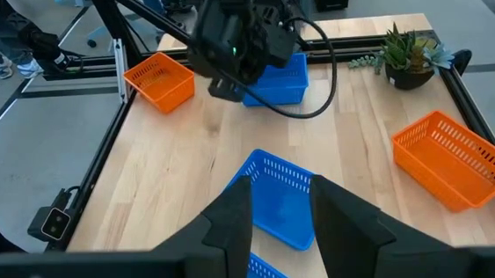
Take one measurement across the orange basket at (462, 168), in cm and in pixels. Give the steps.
Real size ≈ 11.9 cm
Edges: (428, 189), (476, 134)
Size in the image = √((476 - 428)² + (189 - 134)²) = 73 px
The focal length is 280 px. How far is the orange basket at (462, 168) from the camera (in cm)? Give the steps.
Distance from the camera = focal length · real size / size in the image = 280 · 11.9 / 73 = 45.6 cm
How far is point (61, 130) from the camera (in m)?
1.94
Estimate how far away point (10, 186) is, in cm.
167.8
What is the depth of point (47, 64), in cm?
74.8
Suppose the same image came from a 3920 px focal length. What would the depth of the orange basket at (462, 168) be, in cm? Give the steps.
Distance from the camera = focal length · real size / size in the image = 3920 · 11.9 / 73 = 639.0 cm
